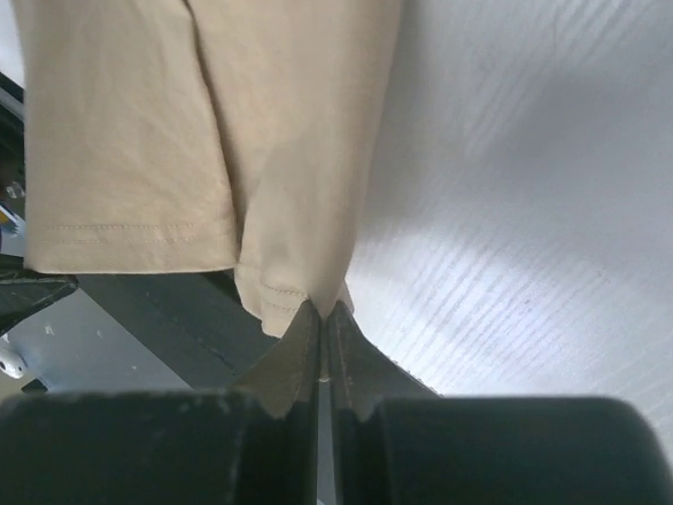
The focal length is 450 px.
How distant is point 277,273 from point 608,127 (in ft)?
0.40

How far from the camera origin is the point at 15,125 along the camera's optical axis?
0.31 m

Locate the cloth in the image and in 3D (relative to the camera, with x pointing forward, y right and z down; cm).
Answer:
(191,114), at (19.2, -6.3, -6.0)

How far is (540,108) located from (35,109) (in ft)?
0.73

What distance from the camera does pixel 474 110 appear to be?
13.8 centimetres

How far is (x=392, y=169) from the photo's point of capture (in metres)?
0.16

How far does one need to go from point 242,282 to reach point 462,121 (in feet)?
0.40

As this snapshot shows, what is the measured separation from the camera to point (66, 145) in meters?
0.21

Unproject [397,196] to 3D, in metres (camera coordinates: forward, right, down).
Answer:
(0.167, 0.023, -0.021)

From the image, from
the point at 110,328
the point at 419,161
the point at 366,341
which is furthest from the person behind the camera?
the point at 110,328

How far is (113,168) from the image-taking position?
0.21 metres

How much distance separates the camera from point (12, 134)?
0.31 metres

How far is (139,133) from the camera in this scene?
205mm

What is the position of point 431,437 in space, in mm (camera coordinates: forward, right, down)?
(31, 7, 13)

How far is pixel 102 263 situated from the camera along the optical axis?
0.21m

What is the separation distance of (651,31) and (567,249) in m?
0.06

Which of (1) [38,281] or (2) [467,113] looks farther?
(1) [38,281]

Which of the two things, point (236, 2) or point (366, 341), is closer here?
point (366, 341)
